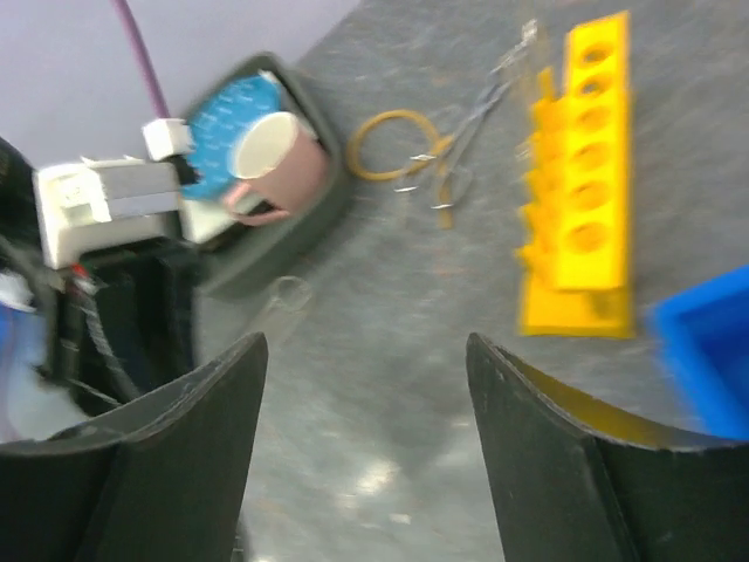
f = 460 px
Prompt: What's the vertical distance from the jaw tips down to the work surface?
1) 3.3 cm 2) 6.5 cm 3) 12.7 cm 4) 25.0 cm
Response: 4)

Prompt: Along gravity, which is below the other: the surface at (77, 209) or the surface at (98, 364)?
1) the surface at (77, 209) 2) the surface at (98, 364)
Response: 2)

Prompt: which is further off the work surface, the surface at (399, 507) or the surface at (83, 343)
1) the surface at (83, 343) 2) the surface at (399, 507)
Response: 1)

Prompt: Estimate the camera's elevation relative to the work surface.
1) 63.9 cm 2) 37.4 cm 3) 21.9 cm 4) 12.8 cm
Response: 2)

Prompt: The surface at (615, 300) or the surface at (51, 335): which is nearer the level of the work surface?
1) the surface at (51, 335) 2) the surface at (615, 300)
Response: 2)

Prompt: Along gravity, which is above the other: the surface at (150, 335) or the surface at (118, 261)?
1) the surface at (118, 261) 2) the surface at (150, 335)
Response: 1)

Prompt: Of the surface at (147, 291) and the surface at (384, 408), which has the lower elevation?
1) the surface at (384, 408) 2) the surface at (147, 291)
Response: 1)

